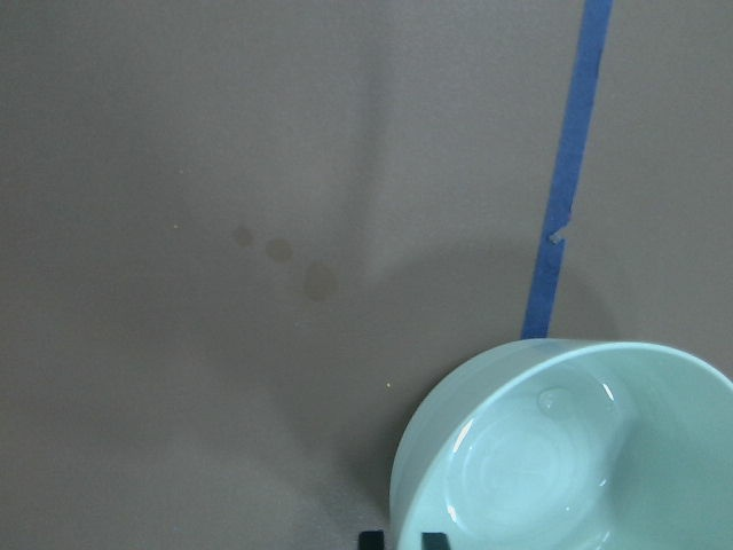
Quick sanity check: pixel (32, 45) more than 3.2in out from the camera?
Yes.
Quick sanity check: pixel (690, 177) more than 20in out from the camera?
No.
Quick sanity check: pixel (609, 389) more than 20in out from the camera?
No.
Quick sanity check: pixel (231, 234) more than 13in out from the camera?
No.
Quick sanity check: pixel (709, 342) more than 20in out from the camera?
No.
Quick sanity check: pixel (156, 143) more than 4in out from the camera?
Yes.
